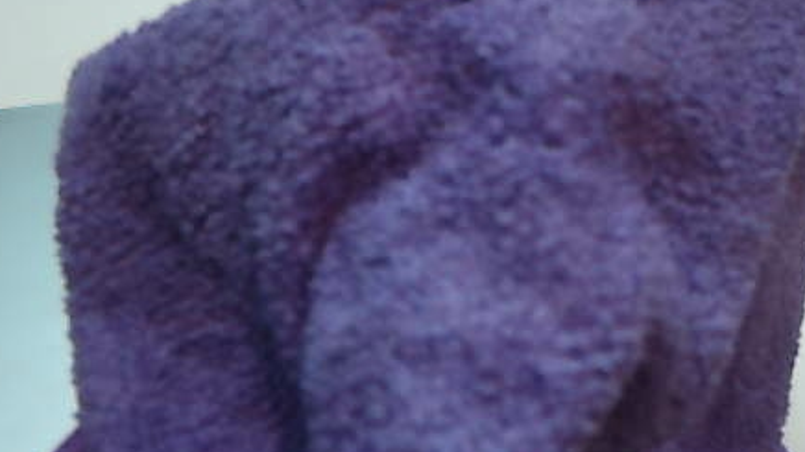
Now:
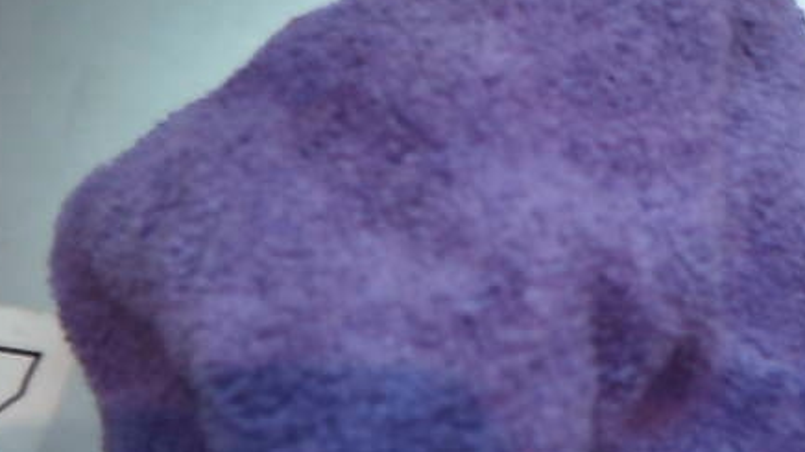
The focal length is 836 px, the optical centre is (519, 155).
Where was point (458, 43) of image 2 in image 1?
moved
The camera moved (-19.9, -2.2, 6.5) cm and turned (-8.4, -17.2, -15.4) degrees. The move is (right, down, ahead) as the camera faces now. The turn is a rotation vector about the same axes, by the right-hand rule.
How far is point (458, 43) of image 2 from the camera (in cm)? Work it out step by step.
In image 1: it moved, so can't triangulate
Depth ≈ 13.3 cm
